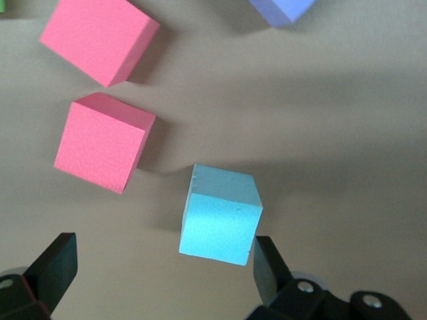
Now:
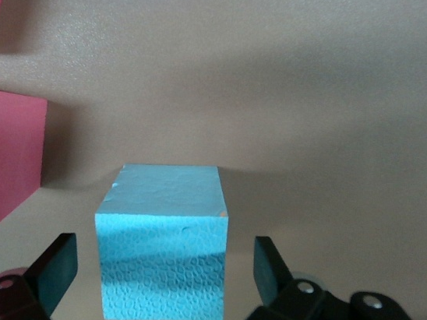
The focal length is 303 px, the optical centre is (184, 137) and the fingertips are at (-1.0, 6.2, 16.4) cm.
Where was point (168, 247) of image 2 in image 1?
[225, 218]
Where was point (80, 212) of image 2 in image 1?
[161, 188]
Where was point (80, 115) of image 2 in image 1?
[172, 126]
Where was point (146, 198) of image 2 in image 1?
[216, 188]
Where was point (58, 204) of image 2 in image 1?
[147, 180]
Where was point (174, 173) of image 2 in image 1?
[228, 175]
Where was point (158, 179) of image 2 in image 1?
[219, 178]
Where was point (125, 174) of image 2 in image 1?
[197, 170]
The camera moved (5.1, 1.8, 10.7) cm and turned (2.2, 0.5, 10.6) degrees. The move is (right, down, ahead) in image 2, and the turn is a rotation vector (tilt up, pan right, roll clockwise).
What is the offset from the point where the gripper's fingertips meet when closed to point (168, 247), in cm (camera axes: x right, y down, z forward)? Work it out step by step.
In image 1: (225, 218)
Lens distortion: small
With the camera's turn undone = (225, 218) rotated by (-2.2, -0.5, -10.6) degrees = (238, 222)
Disparity in x = 238 - 168 = 70 px
Pixels from centre = 238 - 184 = 54 px
Depth = (focal length * move right - pixels from centre * move ahead) / disparity = (303 * 5.1 - 54 * 10.7) / 70 = (1545.3 - 577.8) / 70 = 967.5 / 70 = 13.8 cm
Right of the camera = (x - centre x) * depth / focal length = (168 - 184) * 13.8 / 303 = -0.7 cm
Down from the camera = (y - centre y) * depth / focal length = (247 - 137) * 13.8 / 303 = 5.0 cm
Offset = (right, down, depth) - fingertips = (-0.7, 5.0, 13.8) - (-1.0, 6.2, 16.4) = (0.3, -1.2, -2.6) cm
If I closed now, would that point be between the fingertips? maybe
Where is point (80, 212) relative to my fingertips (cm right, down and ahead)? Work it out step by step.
In image 1: (161, 188)
Lens distortion: small
With the camera's turn undone = (161, 188) rotated by (-2.2, -0.5, -10.6) degrees = (169, 204)
Disparity in x = 169 - 80 = 89 px
Pixels from centre = 169 - 184 = -15 px
Depth = (focal length * move right - pixels from centre * move ahead) / disparity = (303 * 5.1 - (-15) * 10.7) / 89 = (1545.3 - (-160.5)) / 89 = 1705.8 / 89 = 19.2 cm
Right of the camera = (x - centre x) * depth / focal length = (80 - 184) * 19.2 / 303 = -6.6 cm
Down from the camera = (y - centre y) * depth / focal length = (212 - 137) * 19.2 / 303 = 4.8 cm
Offset = (right, down, depth) - fingertips = (-6.6, 4.8, 19.2) - (-1.0, 6.2, 16.4) = (-5.6, -1.4, 2.8) cm
If I closed now, would that point be between the fingertips? no
